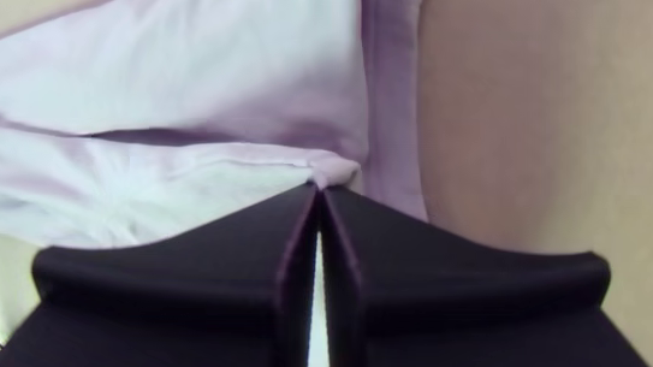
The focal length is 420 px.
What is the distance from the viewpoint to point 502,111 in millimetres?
168

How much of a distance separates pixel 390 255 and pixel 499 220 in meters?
0.146

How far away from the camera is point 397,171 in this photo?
18.1cm

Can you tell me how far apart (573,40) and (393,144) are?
0.092 metres

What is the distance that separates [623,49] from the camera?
140 millimetres

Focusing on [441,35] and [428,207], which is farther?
[428,207]

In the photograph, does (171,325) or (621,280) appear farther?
(621,280)

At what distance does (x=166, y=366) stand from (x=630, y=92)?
0.192 m

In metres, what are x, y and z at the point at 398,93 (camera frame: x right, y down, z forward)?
(0.032, -0.039, 0.175)

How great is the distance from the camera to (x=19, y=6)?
0.269m

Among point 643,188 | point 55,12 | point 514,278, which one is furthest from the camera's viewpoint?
point 55,12

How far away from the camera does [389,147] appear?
0.177 meters

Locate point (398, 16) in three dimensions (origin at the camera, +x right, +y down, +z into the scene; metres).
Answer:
(0.031, -0.070, 0.164)

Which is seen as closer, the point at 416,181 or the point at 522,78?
the point at 522,78

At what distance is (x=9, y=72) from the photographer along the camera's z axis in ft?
0.843

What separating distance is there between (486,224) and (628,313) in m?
0.107

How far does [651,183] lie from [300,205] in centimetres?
17.3

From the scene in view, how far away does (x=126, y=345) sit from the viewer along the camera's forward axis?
4.0cm

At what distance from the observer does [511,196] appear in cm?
17.9

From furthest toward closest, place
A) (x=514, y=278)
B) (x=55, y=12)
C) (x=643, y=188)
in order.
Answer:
(x=55, y=12), (x=643, y=188), (x=514, y=278)

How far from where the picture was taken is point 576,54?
0.487 ft

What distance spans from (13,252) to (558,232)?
0.537 metres

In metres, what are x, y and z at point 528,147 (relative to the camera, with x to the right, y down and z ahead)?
(0.090, -0.012, 0.169)
